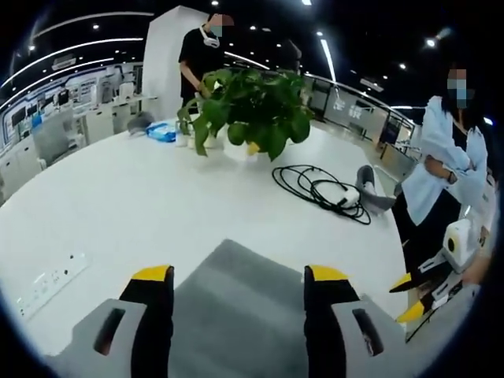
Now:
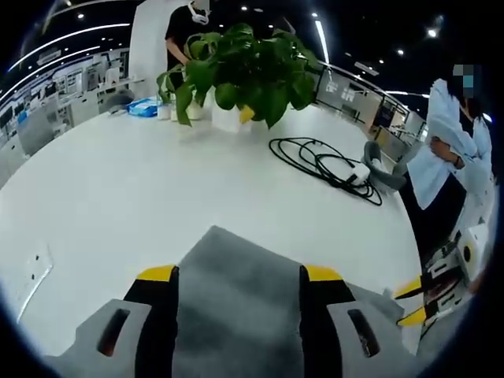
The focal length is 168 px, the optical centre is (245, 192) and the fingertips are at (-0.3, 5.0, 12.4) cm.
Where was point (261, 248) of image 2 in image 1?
[266, 259]
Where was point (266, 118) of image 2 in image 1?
[269, 152]
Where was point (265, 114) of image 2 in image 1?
[268, 149]
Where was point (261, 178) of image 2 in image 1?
[264, 203]
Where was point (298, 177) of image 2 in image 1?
[294, 202]
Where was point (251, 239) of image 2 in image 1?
[257, 252]
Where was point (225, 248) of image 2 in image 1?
[236, 258]
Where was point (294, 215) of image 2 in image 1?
[288, 232]
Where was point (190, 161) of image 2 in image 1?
[206, 187]
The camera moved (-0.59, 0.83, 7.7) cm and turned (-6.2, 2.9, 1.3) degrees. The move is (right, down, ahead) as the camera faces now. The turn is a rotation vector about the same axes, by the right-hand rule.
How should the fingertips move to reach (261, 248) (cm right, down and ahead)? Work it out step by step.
In image 1: (266, 259)
Lens distortion: too large to triangulate
Depth by eye ≈ 18.9 cm
Right of the camera ≈ 1.9 cm
Down from the camera ≈ 6.7 cm
From the fingertips = (right, down, depth) − fingertips = (1.9, 6.7, 18.9) − (-0.3, 5.0, 12.4) = (2.2, 1.7, 6.5) cm
Would the fingertips close on that exact spot? no
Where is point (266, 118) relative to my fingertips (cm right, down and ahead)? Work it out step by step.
In image 1: (269, 152)
Lens distortion: too large to triangulate
Depth by eye ≈ 29.7 cm
Right of the camera ≈ 4.1 cm
Down from the camera ≈ -14.1 cm
From the fingertips = (right, down, depth) − fingertips = (4.1, -14.1, 29.7) − (-0.3, 5.0, 12.4) = (4.4, -19.1, 17.3) cm
Would the fingertips close on that exact spot? no
